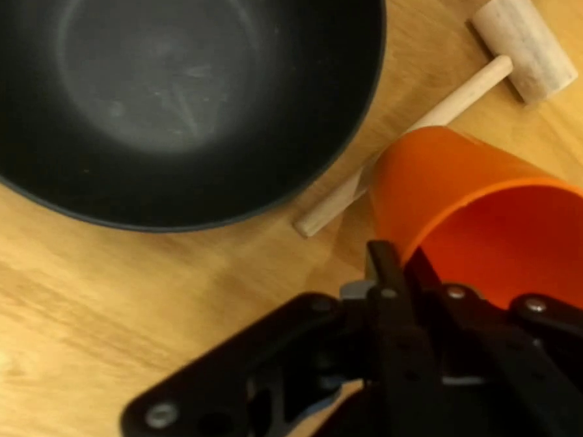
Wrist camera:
the small wooden mallet at (526, 45) vs the orange cup at (445, 163) farther:
small wooden mallet
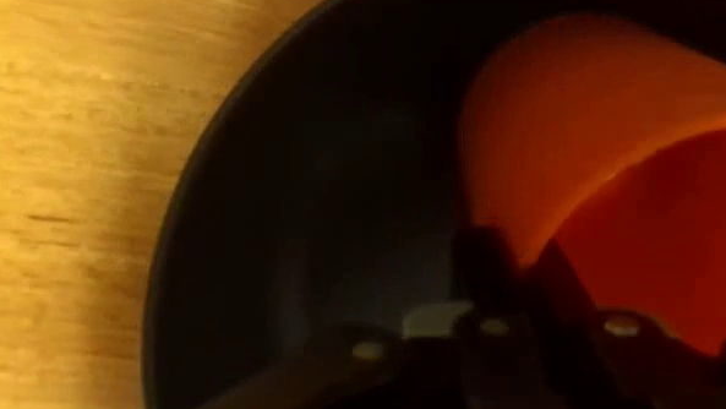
the bowl at (307, 227) vs the cup at (600, 105) farther:
bowl
